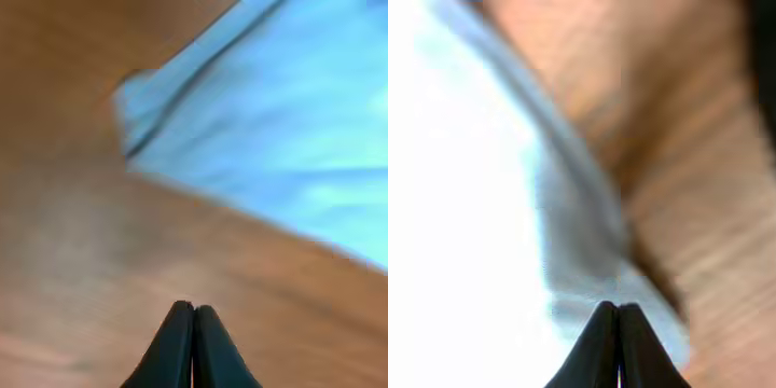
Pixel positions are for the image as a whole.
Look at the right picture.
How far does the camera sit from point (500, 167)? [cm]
roughly 11.7 centimeters
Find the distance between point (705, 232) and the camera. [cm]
roughly 11.1 centimeters
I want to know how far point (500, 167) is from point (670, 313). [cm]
roughly 8.0 centimeters
